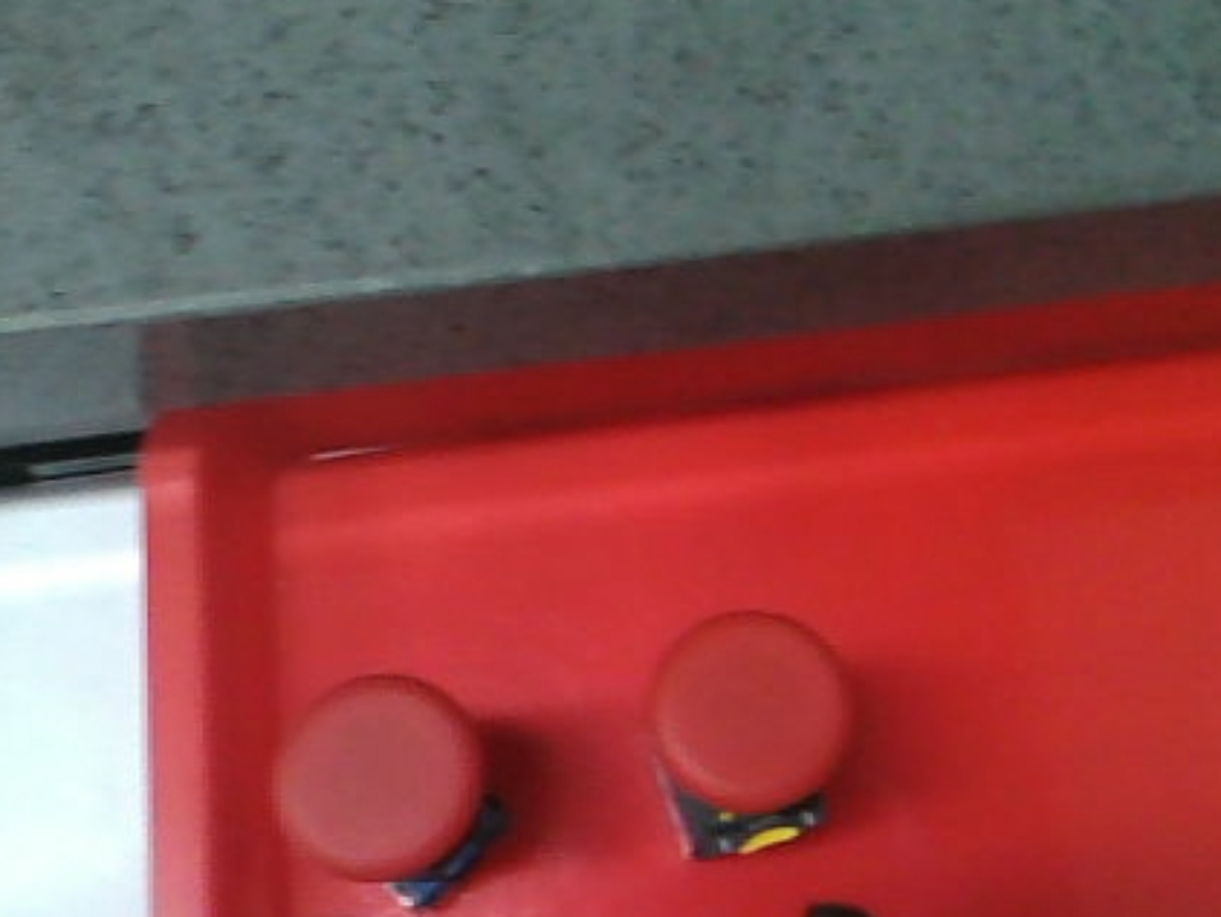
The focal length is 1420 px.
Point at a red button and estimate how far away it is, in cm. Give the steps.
Position in the image: (386, 762)
Edges: (326, 864), (441, 691)
Size in pixels = √((441 − 326)² + (864 − 691)²) = 208 px
True size ≈ 3.7 cm
Depth = focal length × true size ÷ size in pixels = 1420 × 3.7 ÷ 208 = 25.3 cm
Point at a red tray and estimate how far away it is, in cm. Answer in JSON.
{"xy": [1150, 565], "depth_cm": 34.5}
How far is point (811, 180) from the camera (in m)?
0.28
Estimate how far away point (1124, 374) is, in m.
0.36
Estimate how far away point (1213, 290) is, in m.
0.32
